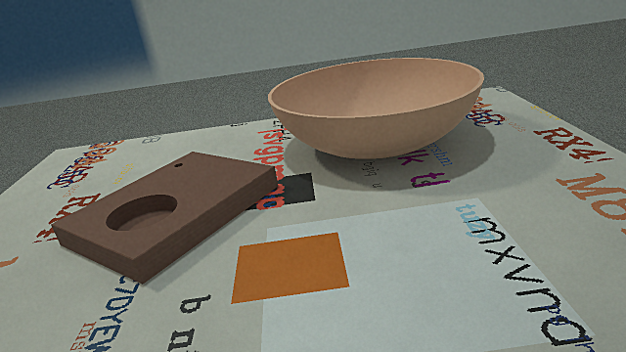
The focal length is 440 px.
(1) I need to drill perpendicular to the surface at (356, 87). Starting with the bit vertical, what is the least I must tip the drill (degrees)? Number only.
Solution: 55
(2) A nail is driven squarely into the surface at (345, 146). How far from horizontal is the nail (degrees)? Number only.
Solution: 37
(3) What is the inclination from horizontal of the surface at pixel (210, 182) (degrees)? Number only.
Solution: 0
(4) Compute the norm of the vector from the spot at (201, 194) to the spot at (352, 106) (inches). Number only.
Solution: 8
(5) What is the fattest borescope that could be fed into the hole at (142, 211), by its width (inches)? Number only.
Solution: 2
